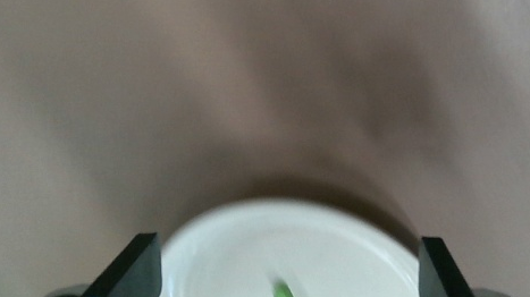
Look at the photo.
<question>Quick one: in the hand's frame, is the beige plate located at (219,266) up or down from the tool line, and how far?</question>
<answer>Down by 0.068 m.</answer>
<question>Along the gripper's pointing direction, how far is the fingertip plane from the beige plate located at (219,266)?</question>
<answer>Approximately 0.107 m.</answer>
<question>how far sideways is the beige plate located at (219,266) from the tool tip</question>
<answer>Left by 0.054 m.</answer>
